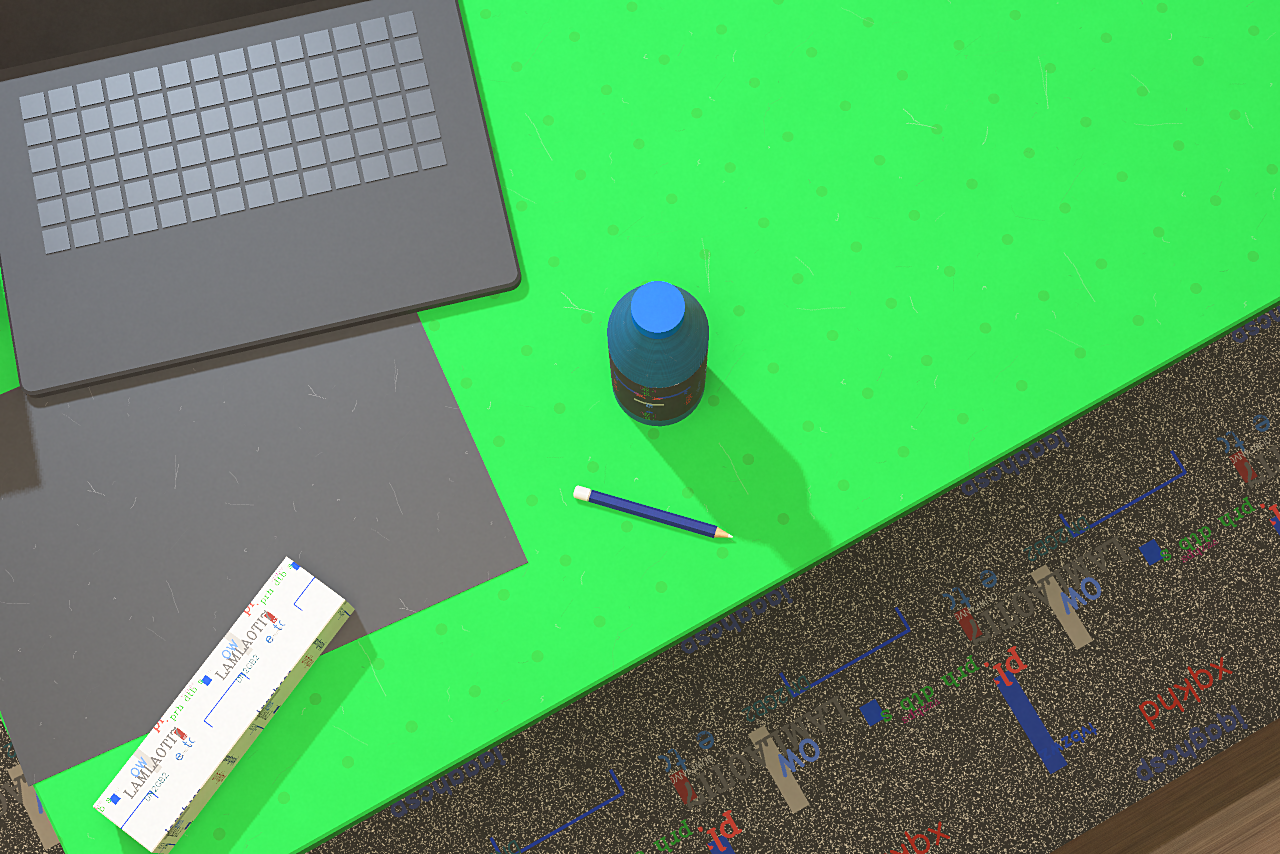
I need to know which is nearer the camera, the laptop at [235, 178] or the point at [798, 844]. laptop at [235, 178]
Between the box at [224, 708] and the point at [949, 759], what's closest to the camera? box at [224, 708]
Say the depth of the bottle at [658, 353]. [m] Round it. Number only. 1.1
Q: distance between the bottle at [658, 353] and the box at [224, 708] (m)? Round it. Number only. 0.3
Please determine how far apart the pencil at [649, 513] and the point at [370, 126] are. [m] Round it. Number only. 0.3
Estimate depth: the pencil at [649, 513]. [m] Round it. Number only. 1.2
How far is it from the point at [798, 844] over to the laptop at [235, 178] (m)? Round it. Number only. 1.0
What's the length of the vector from the point at [949, 759] to the point at [415, 703] (m)? Round it. Number only. 0.9
